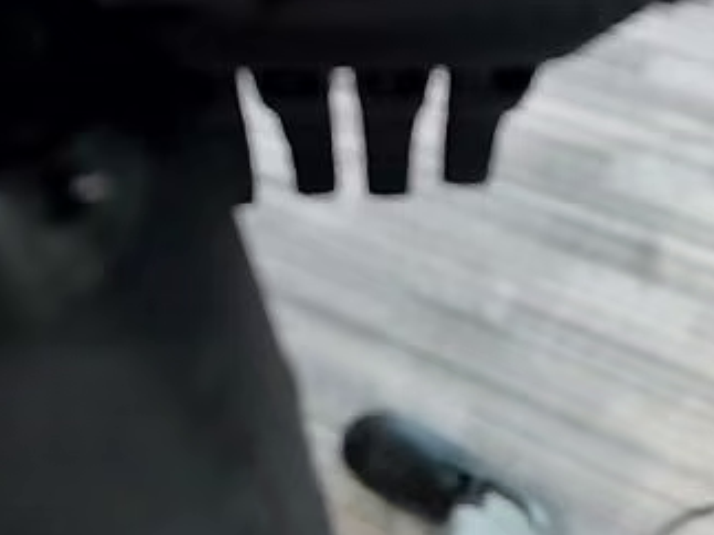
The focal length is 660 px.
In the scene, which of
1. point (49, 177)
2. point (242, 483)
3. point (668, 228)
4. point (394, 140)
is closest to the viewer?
point (49, 177)

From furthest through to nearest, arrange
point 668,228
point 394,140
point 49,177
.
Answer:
1. point 668,228
2. point 394,140
3. point 49,177

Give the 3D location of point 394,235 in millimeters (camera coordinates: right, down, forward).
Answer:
(33, -30, 598)

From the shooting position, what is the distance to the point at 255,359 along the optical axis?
0.090 meters

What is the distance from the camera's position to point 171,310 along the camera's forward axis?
77 mm

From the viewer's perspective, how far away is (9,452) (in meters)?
0.075

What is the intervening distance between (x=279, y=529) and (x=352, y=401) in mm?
494

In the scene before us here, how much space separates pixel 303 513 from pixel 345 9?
0.247 feet

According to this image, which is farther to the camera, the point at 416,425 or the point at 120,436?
the point at 416,425

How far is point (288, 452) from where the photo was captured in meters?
0.099

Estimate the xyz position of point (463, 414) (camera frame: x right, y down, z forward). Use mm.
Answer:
(87, 119, 563)

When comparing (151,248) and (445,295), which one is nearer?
(151,248)

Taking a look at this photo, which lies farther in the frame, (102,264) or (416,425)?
(416,425)

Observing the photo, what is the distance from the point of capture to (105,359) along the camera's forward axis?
73 millimetres

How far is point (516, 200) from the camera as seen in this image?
1.887 feet

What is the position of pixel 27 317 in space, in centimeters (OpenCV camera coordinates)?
(-3.2, 0.5, 6.8)

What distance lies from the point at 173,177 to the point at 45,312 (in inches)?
0.76

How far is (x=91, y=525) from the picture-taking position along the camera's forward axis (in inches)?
3.24

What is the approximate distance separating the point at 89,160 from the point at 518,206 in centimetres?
53.3

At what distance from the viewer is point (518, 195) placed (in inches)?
22.65

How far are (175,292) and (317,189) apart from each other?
0.215 ft

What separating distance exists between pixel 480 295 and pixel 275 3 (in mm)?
528

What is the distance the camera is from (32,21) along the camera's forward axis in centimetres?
6.2
